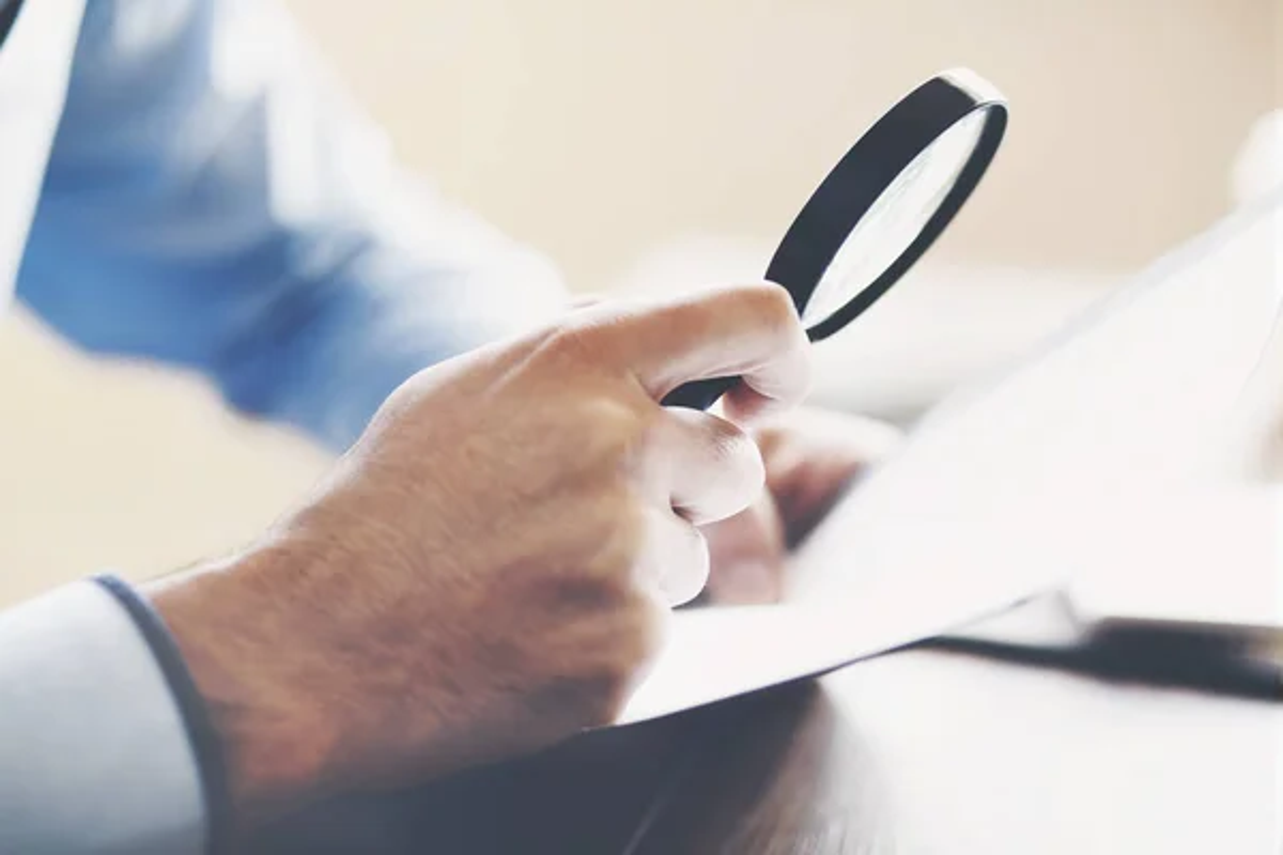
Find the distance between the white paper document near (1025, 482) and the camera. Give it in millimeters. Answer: about 536mm
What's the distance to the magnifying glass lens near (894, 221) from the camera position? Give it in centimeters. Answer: about 50.3cm
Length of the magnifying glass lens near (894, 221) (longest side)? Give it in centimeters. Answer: about 6.8cm
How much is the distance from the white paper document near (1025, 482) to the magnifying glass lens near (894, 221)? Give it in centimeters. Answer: about 8.2cm
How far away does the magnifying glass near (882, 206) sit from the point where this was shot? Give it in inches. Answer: about 19.0in
